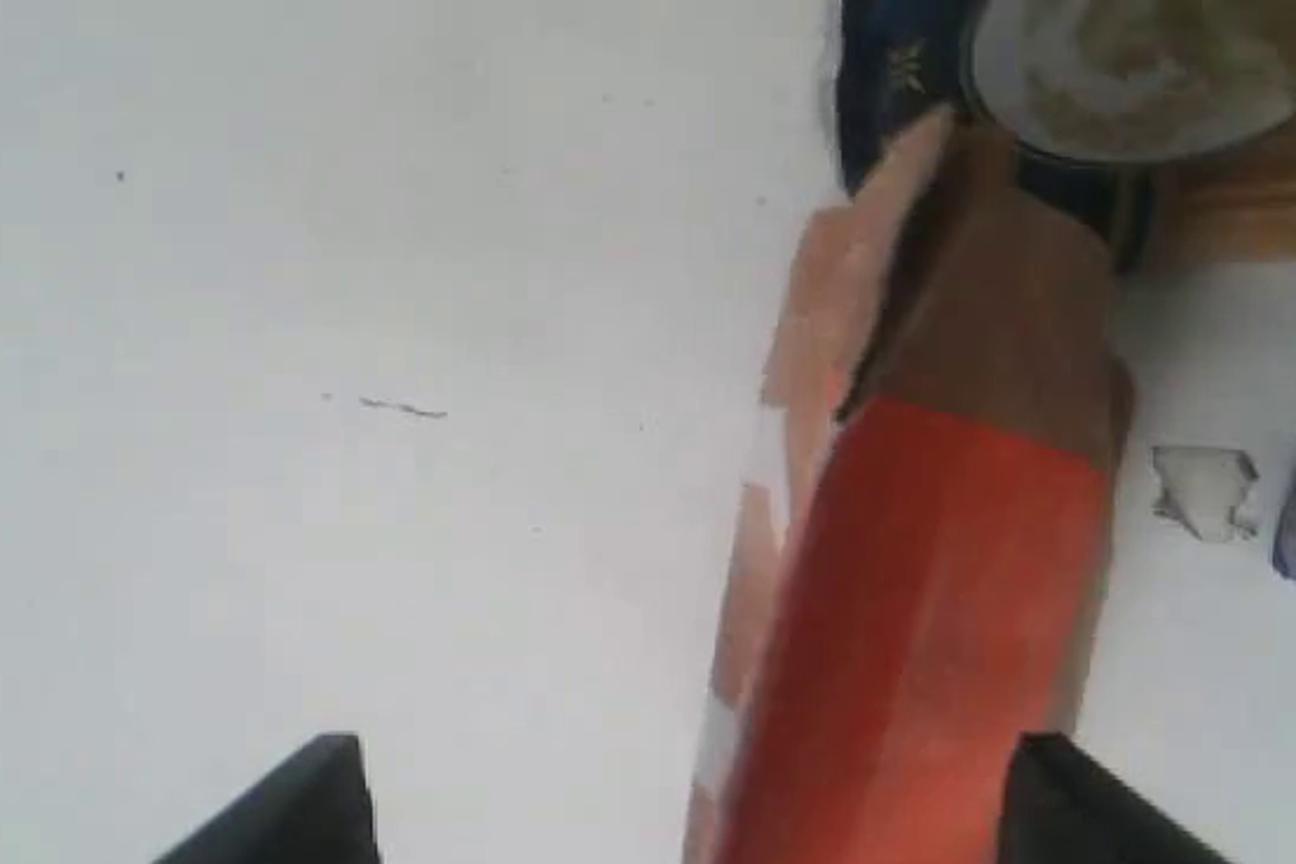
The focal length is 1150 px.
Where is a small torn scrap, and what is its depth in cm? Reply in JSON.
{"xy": [1205, 481], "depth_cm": 25.1}
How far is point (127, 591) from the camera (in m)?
0.378
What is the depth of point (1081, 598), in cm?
18.0
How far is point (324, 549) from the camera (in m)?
0.345
